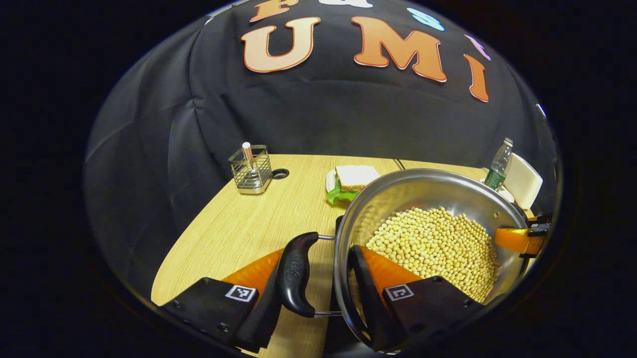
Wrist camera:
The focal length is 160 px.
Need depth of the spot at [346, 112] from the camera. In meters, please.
0.489 m.
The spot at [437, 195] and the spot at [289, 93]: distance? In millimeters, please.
553 mm.
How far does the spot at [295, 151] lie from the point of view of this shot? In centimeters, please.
65.5 cm.
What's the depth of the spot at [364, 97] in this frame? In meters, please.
0.437 m.
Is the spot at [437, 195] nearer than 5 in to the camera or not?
No.
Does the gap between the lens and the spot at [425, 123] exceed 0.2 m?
Yes.
